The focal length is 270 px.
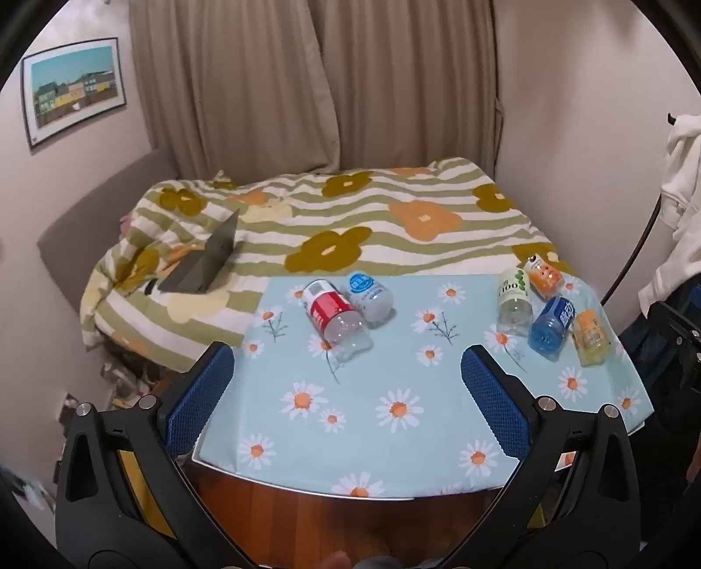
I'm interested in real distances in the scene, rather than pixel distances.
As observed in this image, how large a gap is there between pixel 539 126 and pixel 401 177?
77.8 cm

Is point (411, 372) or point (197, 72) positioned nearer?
point (411, 372)

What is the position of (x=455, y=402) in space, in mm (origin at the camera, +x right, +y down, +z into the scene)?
(147, 186, 322)

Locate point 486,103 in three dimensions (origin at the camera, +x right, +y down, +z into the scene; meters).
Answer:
(0.799, -0.957, 1.209)

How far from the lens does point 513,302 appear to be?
37.7cm

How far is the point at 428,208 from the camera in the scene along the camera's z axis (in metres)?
1.083

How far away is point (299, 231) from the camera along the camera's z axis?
106.5cm

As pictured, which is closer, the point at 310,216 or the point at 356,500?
the point at 356,500

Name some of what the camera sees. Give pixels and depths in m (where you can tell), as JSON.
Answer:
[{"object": "green-dot cup", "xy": [514, 302], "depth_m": 0.377}, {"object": "yellow cup", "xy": [592, 337]}, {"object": "red-label cup", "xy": [335, 317], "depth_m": 0.390}, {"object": "open laptop", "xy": [206, 263], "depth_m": 0.782}, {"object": "pale blue-label cup", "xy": [370, 296], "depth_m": 0.418}, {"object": "daisy-print table", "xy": [394, 438], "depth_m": 0.294}]

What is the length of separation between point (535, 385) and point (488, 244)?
61.2 cm

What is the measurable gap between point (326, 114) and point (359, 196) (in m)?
0.538

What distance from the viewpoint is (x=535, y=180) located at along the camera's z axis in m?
1.030

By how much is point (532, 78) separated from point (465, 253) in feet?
3.257

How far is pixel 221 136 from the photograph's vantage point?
4.795 feet

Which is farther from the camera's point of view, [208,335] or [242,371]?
[208,335]

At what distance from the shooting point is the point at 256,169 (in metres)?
1.607

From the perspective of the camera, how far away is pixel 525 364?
34.4cm

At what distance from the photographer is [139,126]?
3.903ft
